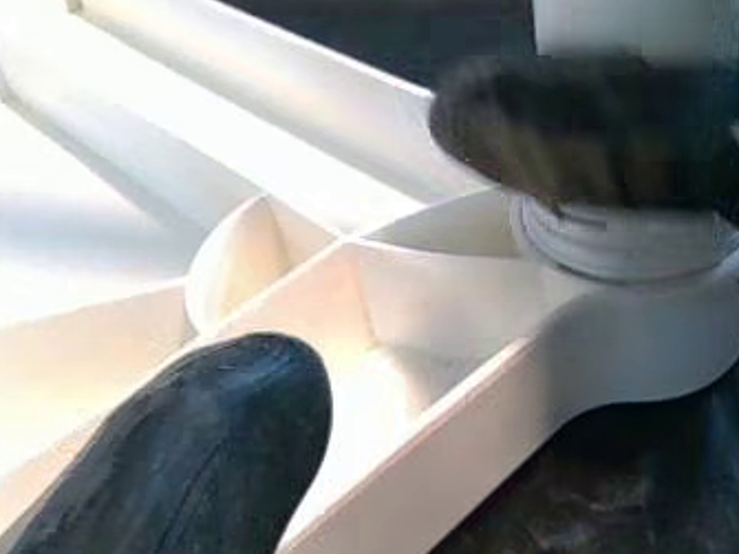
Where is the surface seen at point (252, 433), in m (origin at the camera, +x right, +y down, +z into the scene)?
(-0.010, 0.014, 0.080)

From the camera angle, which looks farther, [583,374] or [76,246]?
[76,246]

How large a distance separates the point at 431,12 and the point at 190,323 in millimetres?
205

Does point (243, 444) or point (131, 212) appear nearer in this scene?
point (243, 444)

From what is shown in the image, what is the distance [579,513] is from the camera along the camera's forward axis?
166 mm

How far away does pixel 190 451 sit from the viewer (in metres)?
0.073

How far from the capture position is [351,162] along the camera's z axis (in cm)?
24.2

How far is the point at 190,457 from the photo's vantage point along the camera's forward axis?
2.87 inches

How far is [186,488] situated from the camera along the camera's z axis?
2.79 inches

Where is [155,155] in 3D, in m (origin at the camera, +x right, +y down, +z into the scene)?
(-0.061, -0.035, 0.274)

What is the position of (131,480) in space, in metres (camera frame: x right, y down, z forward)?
(-0.017, 0.015, 0.069)

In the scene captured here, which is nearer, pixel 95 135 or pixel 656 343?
pixel 656 343

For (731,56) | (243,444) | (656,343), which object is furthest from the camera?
(656,343)

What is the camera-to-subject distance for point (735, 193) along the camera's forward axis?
12.3cm

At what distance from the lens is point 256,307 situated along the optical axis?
0.171 m

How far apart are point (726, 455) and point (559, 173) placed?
7.2 cm

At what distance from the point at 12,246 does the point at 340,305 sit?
0.443ft

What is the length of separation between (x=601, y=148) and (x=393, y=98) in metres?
0.102

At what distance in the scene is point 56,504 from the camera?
0.227ft

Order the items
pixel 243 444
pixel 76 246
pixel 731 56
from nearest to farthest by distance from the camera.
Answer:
1. pixel 243 444
2. pixel 731 56
3. pixel 76 246

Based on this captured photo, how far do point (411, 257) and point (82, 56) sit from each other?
195 mm

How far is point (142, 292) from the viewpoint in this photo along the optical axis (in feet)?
0.635

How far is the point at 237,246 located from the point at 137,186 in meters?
0.094
